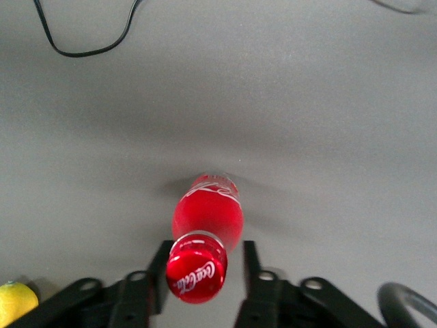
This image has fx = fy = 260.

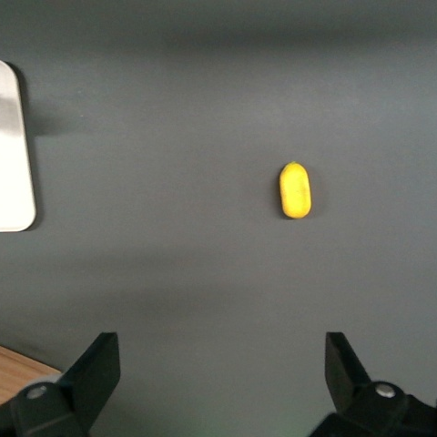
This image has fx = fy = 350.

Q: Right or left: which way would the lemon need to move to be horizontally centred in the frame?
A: left
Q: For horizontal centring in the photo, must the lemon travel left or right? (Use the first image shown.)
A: right
